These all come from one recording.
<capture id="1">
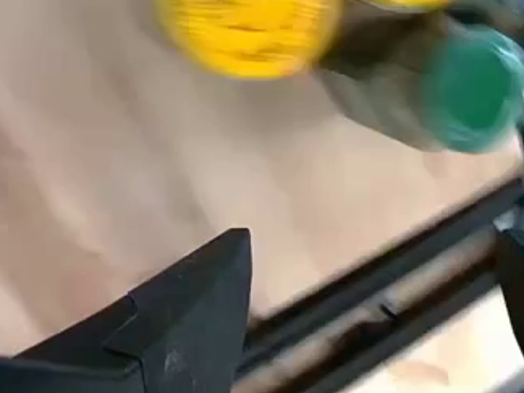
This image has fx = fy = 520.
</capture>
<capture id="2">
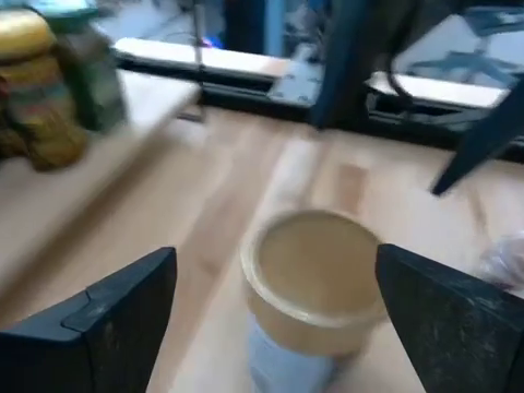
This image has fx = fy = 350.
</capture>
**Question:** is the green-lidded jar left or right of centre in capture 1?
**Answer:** Right.

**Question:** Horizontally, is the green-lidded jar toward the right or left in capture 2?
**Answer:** Left.

